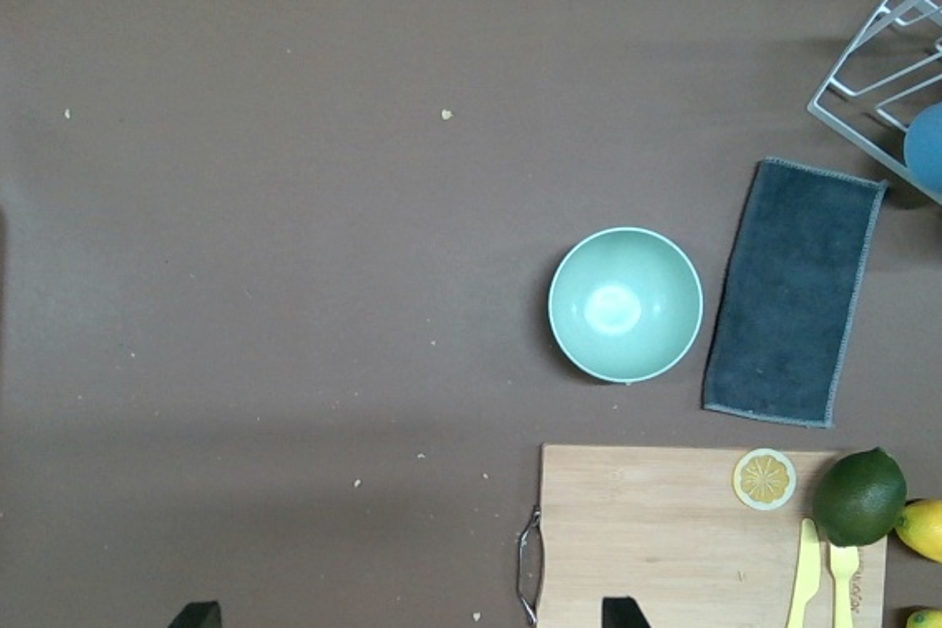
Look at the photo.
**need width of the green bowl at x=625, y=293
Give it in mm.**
132

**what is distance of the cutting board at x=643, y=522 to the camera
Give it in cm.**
60.3

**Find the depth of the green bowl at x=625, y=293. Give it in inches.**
23.3

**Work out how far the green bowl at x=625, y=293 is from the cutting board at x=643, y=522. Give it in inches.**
8.5

